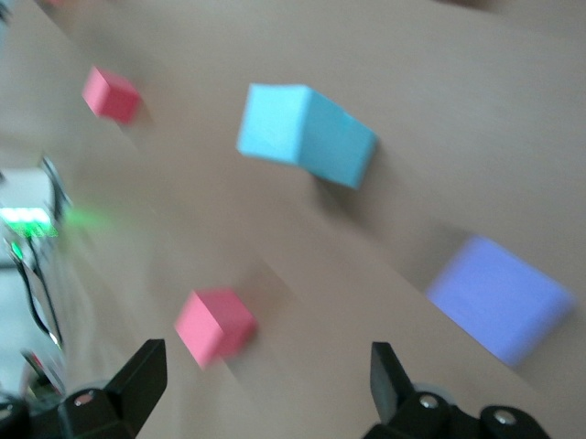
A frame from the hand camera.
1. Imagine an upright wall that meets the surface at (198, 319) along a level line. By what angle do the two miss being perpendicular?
5°
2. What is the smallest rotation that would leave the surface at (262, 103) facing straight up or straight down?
1°
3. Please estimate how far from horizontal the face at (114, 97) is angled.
89°
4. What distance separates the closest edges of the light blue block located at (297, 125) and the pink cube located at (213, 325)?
17.5 cm
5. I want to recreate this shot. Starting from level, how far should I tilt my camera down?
55°
